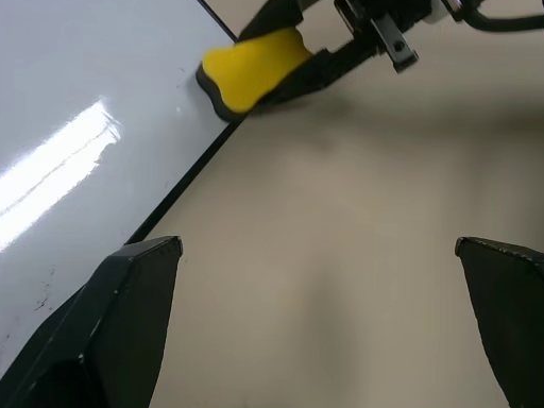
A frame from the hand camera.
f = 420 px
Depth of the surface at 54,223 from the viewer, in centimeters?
Around 15.7 centimeters.

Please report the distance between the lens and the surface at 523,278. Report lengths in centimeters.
About 7.4 centimeters from the camera.

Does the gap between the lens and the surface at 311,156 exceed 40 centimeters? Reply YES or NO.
NO

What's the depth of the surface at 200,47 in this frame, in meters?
That's 0.236 meters.

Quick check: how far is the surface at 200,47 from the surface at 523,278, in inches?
Estimated: 8.2 inches.

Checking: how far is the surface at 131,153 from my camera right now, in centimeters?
Roughly 18.7 centimeters.

